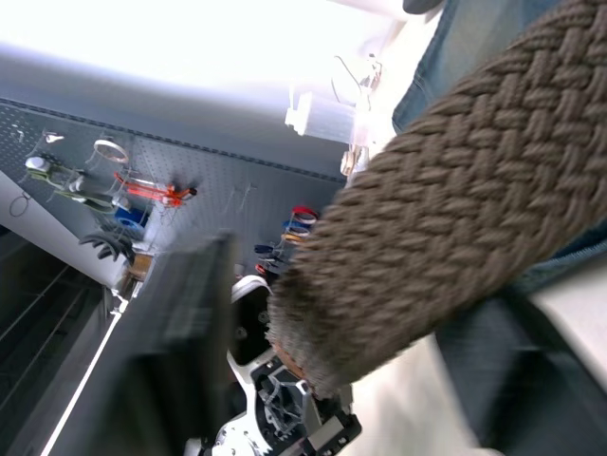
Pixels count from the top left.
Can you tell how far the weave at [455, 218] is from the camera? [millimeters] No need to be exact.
About 64 millimetres
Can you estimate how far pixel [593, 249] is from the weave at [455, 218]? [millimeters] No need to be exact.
About 130 millimetres
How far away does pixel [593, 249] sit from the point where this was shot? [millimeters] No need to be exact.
About 152 millimetres
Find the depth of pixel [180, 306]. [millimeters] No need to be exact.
About 62 millimetres
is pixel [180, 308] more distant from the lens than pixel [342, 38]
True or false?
False
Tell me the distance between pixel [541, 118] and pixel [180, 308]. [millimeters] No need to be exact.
About 68 millimetres
